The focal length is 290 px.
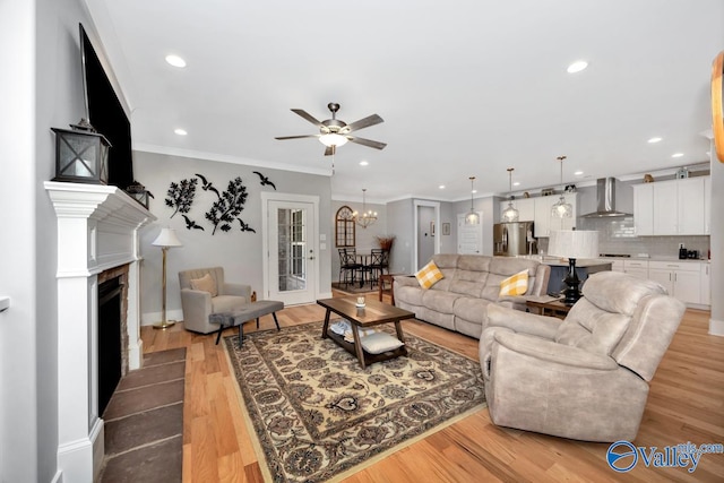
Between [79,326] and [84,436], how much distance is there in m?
0.53

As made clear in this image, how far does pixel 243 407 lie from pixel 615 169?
7063mm

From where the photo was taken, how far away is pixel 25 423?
110 cm

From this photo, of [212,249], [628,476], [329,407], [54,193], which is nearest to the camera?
[54,193]

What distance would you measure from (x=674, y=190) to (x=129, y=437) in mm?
8124

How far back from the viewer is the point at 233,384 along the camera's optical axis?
2.44 meters

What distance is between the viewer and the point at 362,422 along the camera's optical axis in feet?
6.28

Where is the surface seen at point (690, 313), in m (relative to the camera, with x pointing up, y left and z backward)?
(-1.15, -5.24, -4.59)

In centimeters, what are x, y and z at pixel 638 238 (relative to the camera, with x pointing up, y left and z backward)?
(7, -569, -593)

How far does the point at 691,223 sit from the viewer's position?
5.02 meters

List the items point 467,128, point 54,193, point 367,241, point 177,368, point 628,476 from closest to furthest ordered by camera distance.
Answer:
point 54,193
point 628,476
point 177,368
point 467,128
point 367,241

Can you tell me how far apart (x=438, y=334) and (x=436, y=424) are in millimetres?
1854

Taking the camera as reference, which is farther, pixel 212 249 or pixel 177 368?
pixel 212 249

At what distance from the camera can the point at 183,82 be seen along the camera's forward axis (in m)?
2.49

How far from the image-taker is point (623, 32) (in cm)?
189

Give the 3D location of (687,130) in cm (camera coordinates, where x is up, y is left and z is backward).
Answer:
(136, -399, -354)

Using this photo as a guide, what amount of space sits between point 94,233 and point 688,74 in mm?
4405

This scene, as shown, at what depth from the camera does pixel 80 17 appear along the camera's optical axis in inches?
65.4

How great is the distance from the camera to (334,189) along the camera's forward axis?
784 centimetres

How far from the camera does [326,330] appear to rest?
11.4 feet

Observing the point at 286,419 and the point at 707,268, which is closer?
the point at 286,419

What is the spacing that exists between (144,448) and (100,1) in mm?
2644

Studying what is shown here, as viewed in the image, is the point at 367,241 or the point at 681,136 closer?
the point at 681,136
